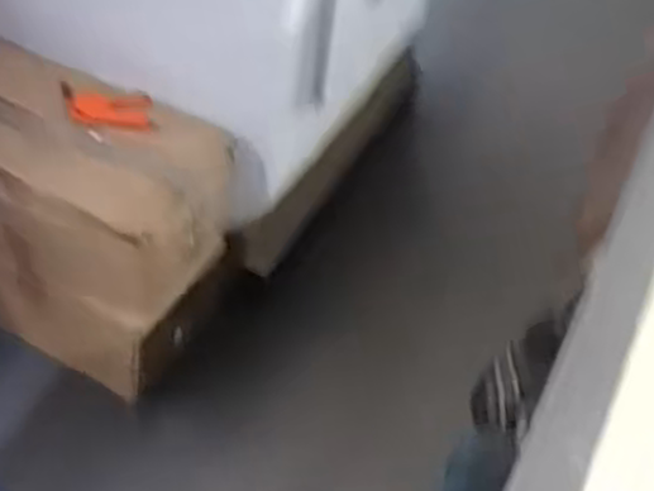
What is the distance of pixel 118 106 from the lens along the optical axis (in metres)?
1.554

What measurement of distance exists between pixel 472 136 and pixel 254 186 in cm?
53.8

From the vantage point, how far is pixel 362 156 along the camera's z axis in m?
1.921

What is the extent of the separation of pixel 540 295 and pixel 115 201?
0.782m

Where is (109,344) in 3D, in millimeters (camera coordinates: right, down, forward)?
(-372, 170, 1645)

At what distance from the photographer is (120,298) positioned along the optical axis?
1571 millimetres

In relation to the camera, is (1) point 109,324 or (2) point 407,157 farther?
(2) point 407,157

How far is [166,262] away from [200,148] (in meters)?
0.234

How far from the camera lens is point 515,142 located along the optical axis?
1956 millimetres

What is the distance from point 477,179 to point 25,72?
85.7 centimetres

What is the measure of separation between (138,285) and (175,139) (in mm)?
259

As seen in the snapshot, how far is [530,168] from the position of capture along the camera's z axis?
1.905 metres

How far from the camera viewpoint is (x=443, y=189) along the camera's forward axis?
189.0 cm

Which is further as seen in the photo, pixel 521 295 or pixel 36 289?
pixel 521 295

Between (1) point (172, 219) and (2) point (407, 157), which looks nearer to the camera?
(1) point (172, 219)

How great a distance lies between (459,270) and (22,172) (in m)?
0.796

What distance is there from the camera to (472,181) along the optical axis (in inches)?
74.83

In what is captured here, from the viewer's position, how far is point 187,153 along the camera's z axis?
1.635 metres

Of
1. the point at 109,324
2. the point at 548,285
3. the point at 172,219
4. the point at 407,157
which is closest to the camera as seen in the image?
the point at 172,219

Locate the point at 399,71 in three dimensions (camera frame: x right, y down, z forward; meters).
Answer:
(0.147, -0.359, 2.054)

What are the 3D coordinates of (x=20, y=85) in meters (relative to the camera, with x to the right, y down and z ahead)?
(-0.504, -0.264, 1.589)

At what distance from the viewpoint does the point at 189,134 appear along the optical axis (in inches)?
64.30

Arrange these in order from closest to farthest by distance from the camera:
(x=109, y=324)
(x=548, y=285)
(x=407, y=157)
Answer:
1. (x=109, y=324)
2. (x=548, y=285)
3. (x=407, y=157)
